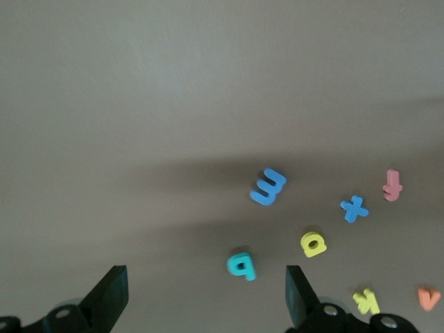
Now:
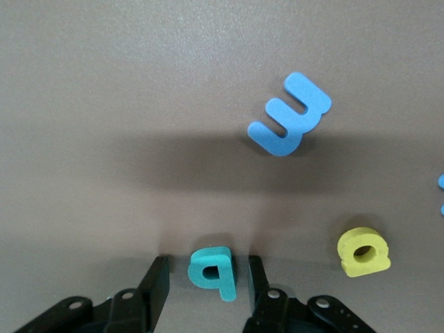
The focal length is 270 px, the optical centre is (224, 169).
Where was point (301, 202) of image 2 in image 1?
[279, 224]
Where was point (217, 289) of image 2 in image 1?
[244, 275]
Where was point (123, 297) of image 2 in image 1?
on the gripper
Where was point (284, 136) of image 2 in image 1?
[267, 196]
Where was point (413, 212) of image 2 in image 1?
[332, 221]
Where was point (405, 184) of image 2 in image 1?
[326, 208]
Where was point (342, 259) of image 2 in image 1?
[303, 249]
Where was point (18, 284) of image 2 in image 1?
[136, 291]
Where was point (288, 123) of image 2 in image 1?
[268, 190]
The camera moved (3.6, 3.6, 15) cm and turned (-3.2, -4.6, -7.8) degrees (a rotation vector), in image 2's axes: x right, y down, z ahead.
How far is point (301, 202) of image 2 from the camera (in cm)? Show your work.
Same point in image 1: (279, 224)
Lens distortion: small
Corrected for the turn = (279, 224) rotated by (3.2, 4.6, 7.8) degrees = (294, 218)
Parallax in y = 218 - 202 = 16 px
Pixels from centre = 218 - 169 = 49 px
Depth = (focal length * move down - pixels from centre * move ahead) / parallax = (270 * 3.6 - 49 * 15) / 16 = (972 - 735) / 16 = 237 / 16 = 14.8 cm
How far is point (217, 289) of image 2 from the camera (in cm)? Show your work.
Same point in image 1: (244, 275)
Lens distortion: small
Corrected for the turn = (244, 275) rotated by (3.2, 4.6, 7.8) degrees = (252, 262)
Parallax in x = 252 - 217 = 35 px
Pixels from centre = 252 - 224 = 28 px
Depth = (focal length * move right - pixels from centre * move ahead) / parallax = (270 * 3.6 - 28 * 15) / 35 = (972 - 420) / 35 = 552 / 35 = 15.8 cm
